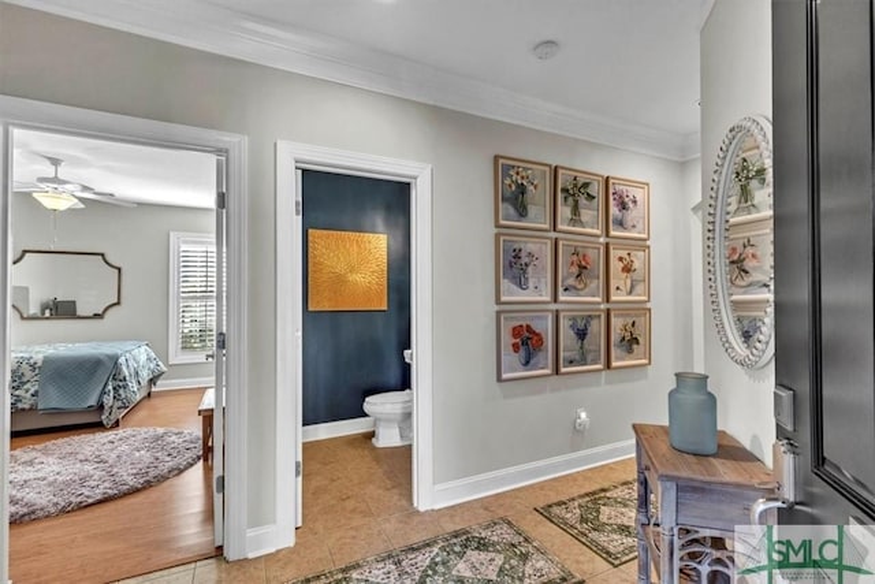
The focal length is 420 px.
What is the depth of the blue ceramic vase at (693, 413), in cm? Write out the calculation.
Edge pixels: (691, 371), (694, 455)
Actual size ≈ 28.9 cm
Size in the image = √((694 − 691)² + (455 − 371)²) = 84 px
Depth = focal length × actual size ÷ size in the image = 420 × 28.9 ÷ 84 = 144.5 cm
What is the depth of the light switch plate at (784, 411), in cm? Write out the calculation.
Edge pixels: (784, 387), (784, 429)
Actual size ≈ 7.4 cm
Size in the image = 429 − 387 = 42 px
Depth = focal length × actual size ÷ size in the image = 420 × 7.4 ÷ 42 = 74.0 cm
